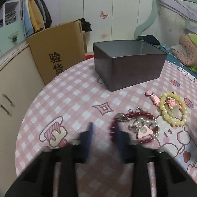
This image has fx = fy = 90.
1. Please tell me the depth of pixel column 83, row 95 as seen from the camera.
About 17.1 cm.
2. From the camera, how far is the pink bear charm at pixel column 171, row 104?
About 12.6 cm.
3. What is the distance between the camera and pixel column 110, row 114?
About 14.2 cm.
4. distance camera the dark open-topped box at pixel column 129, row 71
About 14.9 cm.
